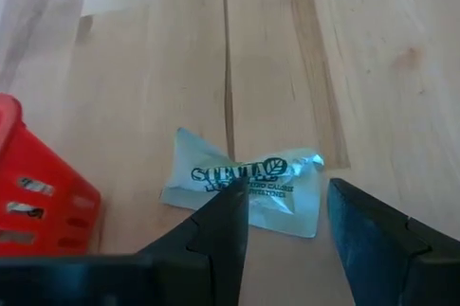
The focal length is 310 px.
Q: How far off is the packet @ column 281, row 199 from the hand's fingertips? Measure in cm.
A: 0.4 centimeters
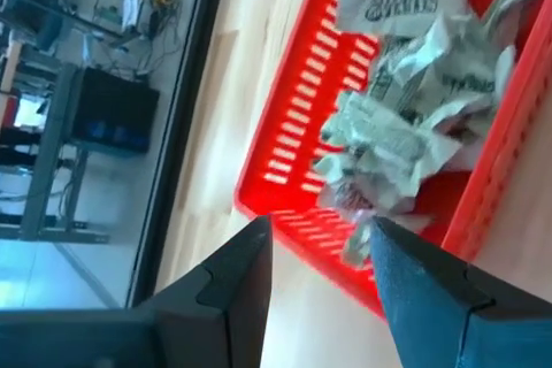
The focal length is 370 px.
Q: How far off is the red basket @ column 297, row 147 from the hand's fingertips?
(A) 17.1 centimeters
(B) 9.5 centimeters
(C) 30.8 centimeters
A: B
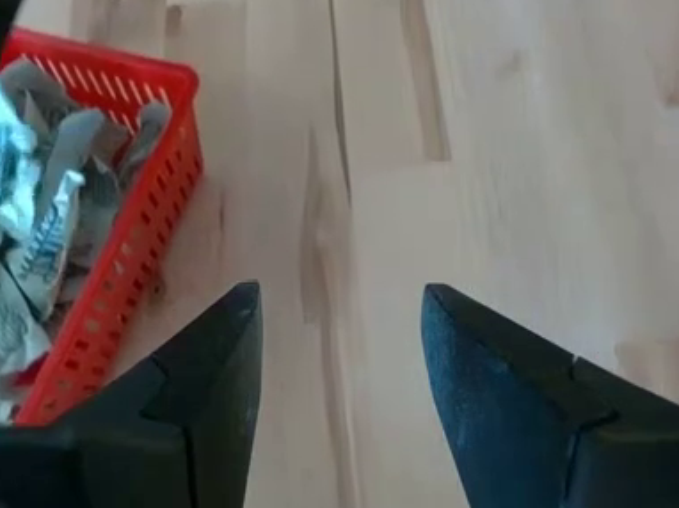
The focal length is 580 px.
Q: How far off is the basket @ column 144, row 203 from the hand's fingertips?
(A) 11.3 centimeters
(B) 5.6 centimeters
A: A
